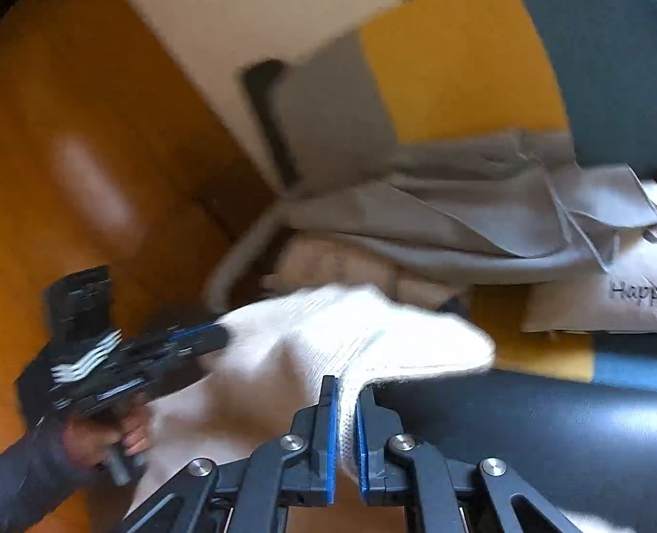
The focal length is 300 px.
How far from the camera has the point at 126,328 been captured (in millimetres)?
945

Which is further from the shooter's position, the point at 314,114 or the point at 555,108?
the point at 314,114

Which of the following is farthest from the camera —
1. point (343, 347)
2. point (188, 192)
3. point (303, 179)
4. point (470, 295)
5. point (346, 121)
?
point (188, 192)

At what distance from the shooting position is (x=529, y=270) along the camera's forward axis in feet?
1.067

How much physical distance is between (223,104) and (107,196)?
0.625m

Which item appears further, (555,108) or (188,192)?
(188,192)

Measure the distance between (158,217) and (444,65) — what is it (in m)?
1.089

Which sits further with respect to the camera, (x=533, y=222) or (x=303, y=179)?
(x=303, y=179)

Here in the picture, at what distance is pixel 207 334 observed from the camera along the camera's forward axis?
0.214 metres

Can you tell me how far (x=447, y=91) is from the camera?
491 mm

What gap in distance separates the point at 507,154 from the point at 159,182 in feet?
3.869

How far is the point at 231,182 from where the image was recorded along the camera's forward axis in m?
1.260

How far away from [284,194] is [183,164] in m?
0.563

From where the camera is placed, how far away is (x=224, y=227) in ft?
4.020

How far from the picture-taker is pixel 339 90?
0.646m

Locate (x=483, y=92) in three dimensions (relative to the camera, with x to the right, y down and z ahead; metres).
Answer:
(0.290, -0.348, 0.445)

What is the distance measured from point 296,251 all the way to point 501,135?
49.6cm

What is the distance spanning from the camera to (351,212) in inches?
23.60

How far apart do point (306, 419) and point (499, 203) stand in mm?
465

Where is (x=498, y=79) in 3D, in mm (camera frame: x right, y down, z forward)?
(309, -371, 411)

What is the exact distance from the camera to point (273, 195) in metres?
1.413

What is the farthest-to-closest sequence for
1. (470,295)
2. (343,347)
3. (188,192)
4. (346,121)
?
(188,192) → (346,121) → (470,295) → (343,347)

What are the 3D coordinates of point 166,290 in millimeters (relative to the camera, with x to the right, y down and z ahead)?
(-647, 79, 1060)
